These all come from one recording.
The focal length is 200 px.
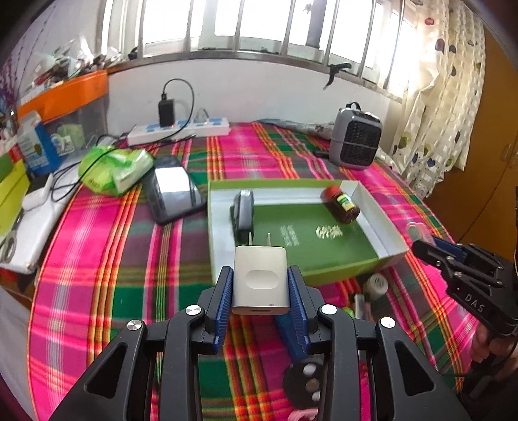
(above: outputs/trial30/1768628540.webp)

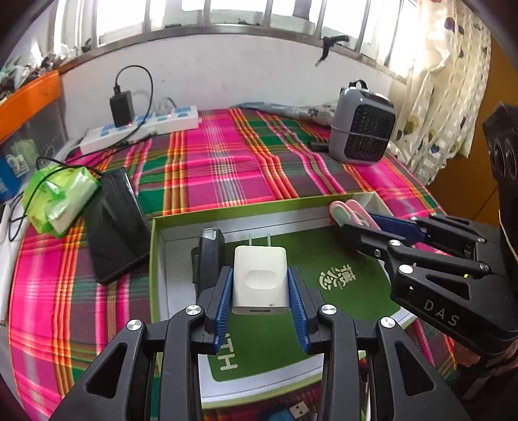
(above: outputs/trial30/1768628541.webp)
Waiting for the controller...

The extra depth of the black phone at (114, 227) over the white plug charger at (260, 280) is 0.07 m.
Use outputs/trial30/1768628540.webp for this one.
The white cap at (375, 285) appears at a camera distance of 0.18 m.
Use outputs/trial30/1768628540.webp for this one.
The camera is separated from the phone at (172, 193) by 0.26 m.
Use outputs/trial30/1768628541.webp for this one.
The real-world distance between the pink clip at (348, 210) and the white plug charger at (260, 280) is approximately 0.11 m.
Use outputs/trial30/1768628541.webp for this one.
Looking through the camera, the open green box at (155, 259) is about 0.13 m away.
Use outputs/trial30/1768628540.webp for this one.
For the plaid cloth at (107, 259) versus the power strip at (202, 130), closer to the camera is the plaid cloth.
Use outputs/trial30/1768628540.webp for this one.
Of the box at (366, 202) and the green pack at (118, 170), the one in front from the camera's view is the green pack.
